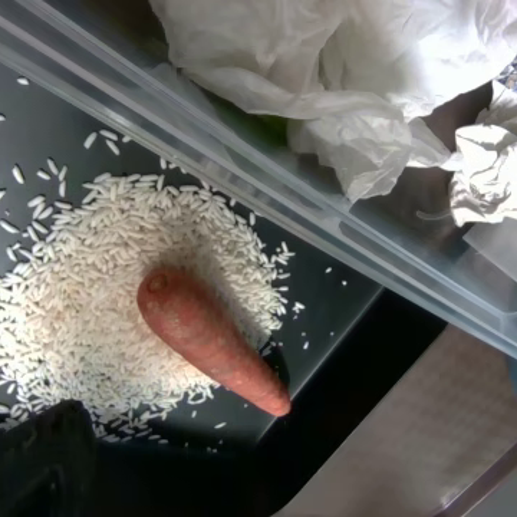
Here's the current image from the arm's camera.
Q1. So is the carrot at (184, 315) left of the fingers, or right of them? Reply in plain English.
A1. In the photo, the carrot at (184, 315) is found to the left of the gripper.

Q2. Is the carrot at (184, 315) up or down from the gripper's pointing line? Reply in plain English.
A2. For pointing at the carrot at (184, 315), the required vertical shift in the end effector's frame is down.

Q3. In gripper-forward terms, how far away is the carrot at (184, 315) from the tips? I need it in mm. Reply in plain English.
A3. Along the tool axis, the carrot at (184, 315) sits beyond the tool tip by 82 millimetres.

